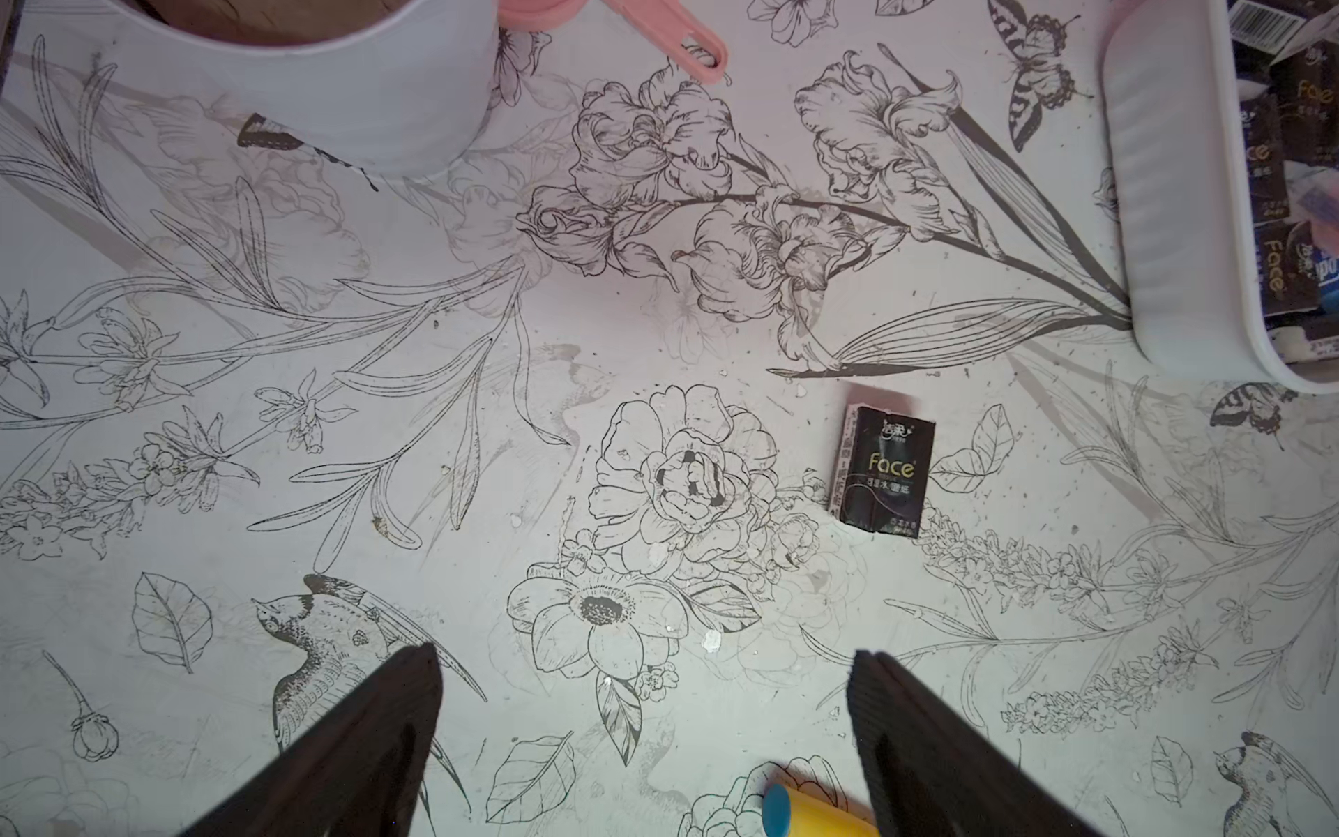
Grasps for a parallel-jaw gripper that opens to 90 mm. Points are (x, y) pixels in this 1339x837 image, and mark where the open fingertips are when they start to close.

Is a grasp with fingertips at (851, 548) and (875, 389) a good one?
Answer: Yes

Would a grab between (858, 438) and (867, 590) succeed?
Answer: No

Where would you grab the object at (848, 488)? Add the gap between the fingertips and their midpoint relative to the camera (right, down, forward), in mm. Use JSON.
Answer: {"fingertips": [[798, 465], [939, 481]], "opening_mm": 89, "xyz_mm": [126, 34, 271]}

